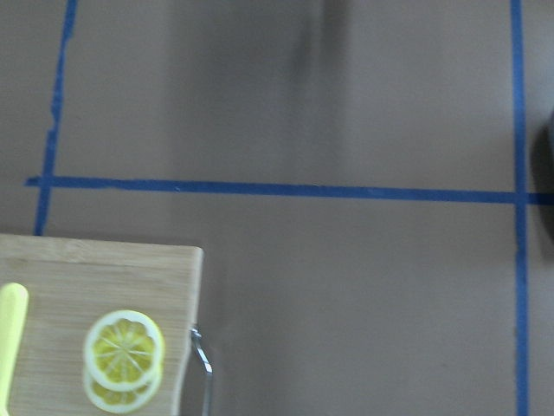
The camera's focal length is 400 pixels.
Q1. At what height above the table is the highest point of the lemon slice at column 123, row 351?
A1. about 21 millimetres

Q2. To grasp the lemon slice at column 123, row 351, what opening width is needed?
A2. about 60 millimetres

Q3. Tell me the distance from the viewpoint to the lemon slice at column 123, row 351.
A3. about 305 millimetres

